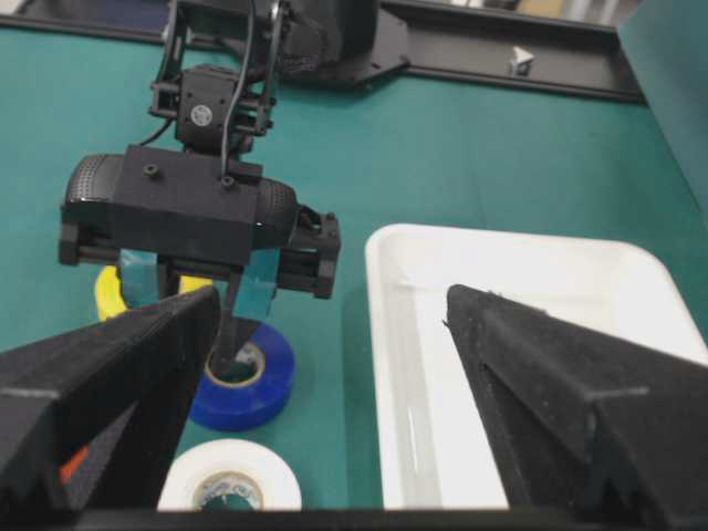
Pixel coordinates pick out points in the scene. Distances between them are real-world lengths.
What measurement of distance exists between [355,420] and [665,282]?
9.40 inches

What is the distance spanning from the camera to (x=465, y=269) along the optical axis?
512 mm

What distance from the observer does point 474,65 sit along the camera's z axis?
0.760 m

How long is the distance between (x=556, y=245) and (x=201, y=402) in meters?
0.270

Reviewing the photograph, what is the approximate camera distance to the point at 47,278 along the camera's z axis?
0.474 metres

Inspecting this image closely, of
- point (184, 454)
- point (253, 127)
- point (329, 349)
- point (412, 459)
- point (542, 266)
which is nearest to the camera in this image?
point (253, 127)

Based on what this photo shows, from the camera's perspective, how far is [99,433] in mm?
97

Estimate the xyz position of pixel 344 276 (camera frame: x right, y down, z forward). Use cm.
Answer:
(-0.4, 0.1, 51.6)

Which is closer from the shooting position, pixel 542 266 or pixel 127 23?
pixel 542 266

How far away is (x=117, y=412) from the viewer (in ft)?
0.338

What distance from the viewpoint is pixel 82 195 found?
11.93 inches

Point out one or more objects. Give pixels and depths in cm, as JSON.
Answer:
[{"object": "case", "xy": [443, 420], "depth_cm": 43.6}, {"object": "blue tape", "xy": [247, 388], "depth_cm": 40.7}]

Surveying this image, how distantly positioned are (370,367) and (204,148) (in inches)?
7.52

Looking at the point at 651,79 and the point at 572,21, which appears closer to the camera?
the point at 651,79

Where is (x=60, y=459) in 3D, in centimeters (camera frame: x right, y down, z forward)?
(-3.5, 2.2, 8.6)

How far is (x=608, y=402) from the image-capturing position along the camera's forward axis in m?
0.085

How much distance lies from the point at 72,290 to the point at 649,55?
1.992 ft

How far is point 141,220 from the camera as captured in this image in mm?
295
